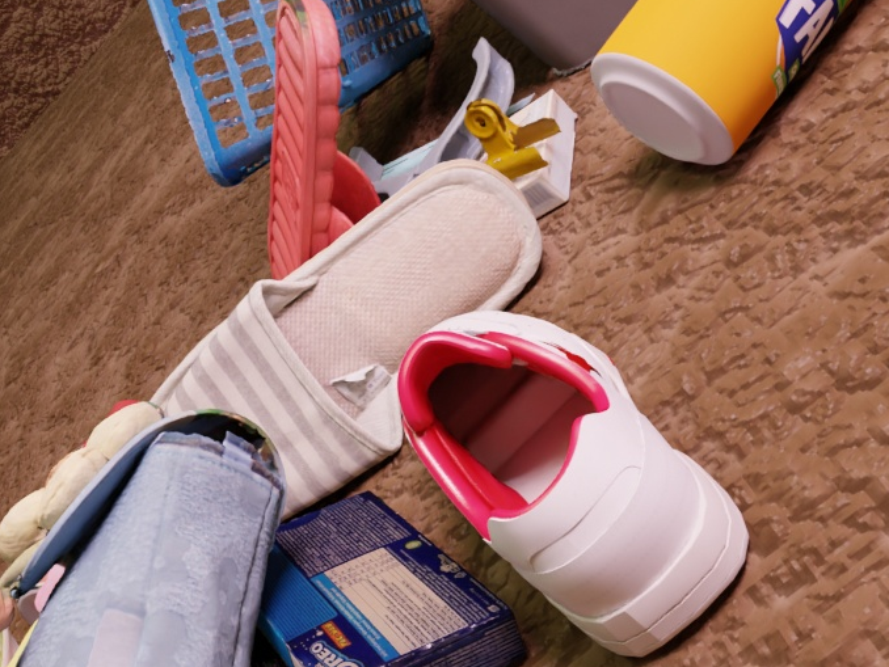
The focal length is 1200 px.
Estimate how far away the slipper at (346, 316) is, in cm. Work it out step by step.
Edge pixels: (511, 182), (266, 436)
Real span across the line of sight: about 18.8 cm
Span in the image = sqrt((511 - 266)^2 + (436 - 182)^2) = 353 px
Distance = focal length * real span / span in the image = 1200 * 18.8 / 353 = 63.9 cm
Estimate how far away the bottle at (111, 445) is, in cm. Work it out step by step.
Edge pixels: (151, 403), (20, 617)
Real span across the line of sight: about 17.0 cm
Span in the image = sqrt((151 - 20)^2 + (617 - 403)^2) = 251 px
Distance = focal length * real span / span in the image = 1200 * 17.0 / 251 = 81.3 cm
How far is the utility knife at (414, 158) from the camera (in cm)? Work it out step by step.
Edge pixels: (381, 174), (533, 101)
Real span across the line of sight: about 11.4 cm
Span in the image = sqrt((533 - 381)^2 + (174 - 101)^2) = 169 px
Distance = focal length * real span / span in the image = 1200 * 11.4 / 169 = 80.9 cm
